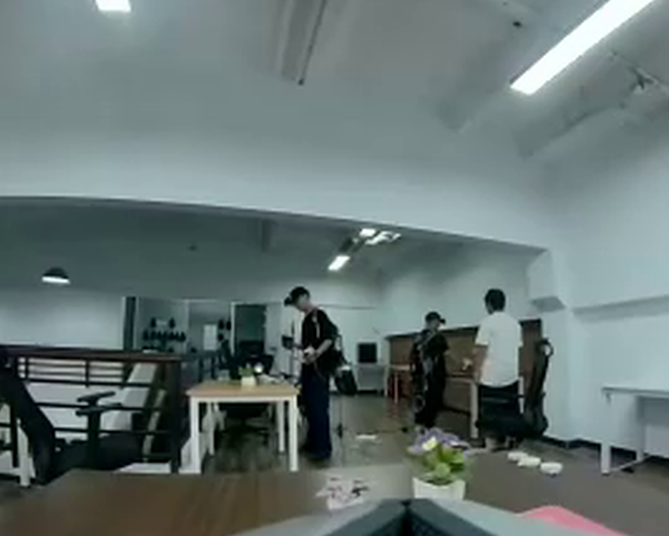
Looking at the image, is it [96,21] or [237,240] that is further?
[237,240]

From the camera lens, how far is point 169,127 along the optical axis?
2894 millimetres

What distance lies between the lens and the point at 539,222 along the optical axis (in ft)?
11.428

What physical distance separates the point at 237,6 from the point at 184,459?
11.205ft

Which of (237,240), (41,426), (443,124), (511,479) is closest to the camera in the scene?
(511,479)

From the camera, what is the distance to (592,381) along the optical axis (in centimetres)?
306.0

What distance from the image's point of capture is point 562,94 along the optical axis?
2765 mm

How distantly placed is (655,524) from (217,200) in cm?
300.9

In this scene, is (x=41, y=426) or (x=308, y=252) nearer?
(x=41, y=426)

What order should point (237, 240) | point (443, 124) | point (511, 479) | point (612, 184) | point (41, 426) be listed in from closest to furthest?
point (511, 479), point (41, 426), point (612, 184), point (443, 124), point (237, 240)

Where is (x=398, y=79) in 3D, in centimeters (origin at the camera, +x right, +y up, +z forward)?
(52.3, 165.6, 311.8)

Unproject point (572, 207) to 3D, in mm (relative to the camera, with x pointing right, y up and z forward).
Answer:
(2342, 647, 3322)

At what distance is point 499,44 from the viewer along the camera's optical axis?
252.4 centimetres

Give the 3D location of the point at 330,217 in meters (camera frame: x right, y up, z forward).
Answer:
(-0.034, 0.407, 3.063)

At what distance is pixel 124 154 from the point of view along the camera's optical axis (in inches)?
109.43

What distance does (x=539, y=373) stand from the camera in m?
2.759

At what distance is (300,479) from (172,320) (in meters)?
5.089

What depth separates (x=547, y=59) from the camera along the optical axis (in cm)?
189.9

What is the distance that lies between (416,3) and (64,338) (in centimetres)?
579.6

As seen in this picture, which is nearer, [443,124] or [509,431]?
[509,431]

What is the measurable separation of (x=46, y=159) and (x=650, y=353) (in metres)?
5.132

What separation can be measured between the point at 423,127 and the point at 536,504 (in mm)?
3378

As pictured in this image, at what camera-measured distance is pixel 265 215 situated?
304.1 centimetres
